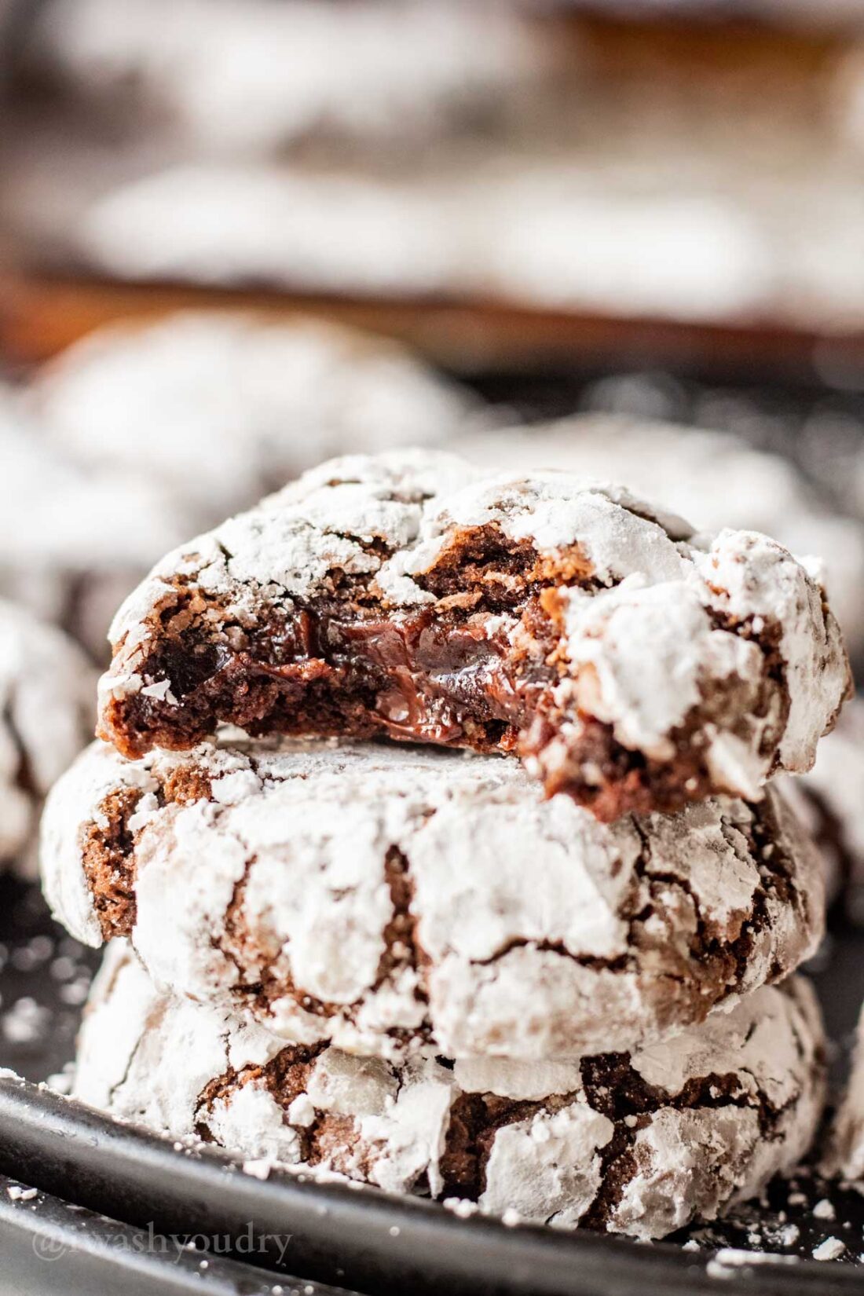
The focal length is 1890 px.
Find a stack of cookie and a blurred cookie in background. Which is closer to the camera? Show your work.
Stack of cookie: at (457, 867), depth ≈ 12.5 cm
Blurred cookie in background: at (237, 404), depth ≈ 29.5 cm
Depths: 12.5 < 29.5
Closer: stack of cookie
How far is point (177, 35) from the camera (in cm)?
41.2
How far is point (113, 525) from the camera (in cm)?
22.7
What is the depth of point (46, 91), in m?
0.421
